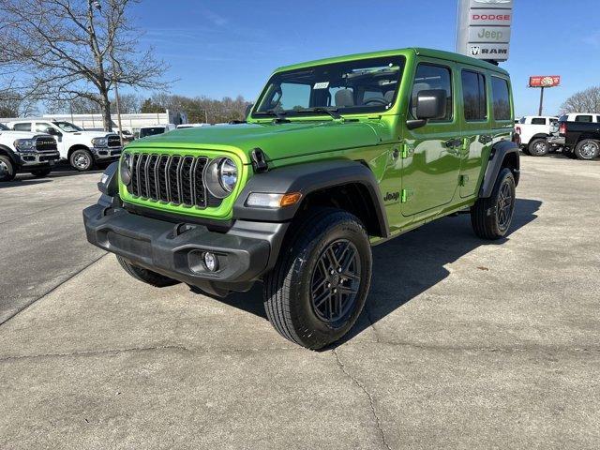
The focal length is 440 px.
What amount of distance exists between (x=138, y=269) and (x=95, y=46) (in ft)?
73.7

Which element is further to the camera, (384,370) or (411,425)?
(384,370)

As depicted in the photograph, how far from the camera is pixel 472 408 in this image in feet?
7.33

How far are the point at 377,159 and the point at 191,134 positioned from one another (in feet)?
4.33

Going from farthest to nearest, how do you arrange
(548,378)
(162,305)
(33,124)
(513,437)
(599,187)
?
1. (33,124)
2. (599,187)
3. (162,305)
4. (548,378)
5. (513,437)

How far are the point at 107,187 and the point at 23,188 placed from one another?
32.6 feet

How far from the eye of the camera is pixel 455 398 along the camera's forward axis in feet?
7.60

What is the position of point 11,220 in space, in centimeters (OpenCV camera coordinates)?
(-469, -7, 720)

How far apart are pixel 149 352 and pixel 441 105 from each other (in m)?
2.64

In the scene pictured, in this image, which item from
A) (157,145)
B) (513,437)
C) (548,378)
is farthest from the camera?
(157,145)

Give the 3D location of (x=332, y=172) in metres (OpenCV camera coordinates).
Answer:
(0.19, -0.32, 2.66)

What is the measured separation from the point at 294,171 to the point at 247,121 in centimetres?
178

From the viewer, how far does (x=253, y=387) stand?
8.02 ft

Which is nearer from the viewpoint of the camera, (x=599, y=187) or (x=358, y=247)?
(x=358, y=247)

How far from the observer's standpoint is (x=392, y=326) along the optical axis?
10.3 feet

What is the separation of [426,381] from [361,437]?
612 mm

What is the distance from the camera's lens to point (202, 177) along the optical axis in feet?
8.53

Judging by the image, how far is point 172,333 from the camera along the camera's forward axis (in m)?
3.10

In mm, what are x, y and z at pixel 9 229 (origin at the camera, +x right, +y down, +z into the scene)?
(-4284, 62, 6527)

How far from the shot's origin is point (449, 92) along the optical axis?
4.08 meters

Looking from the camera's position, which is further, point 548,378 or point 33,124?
point 33,124

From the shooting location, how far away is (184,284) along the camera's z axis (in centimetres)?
406

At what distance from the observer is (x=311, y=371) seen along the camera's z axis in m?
2.59
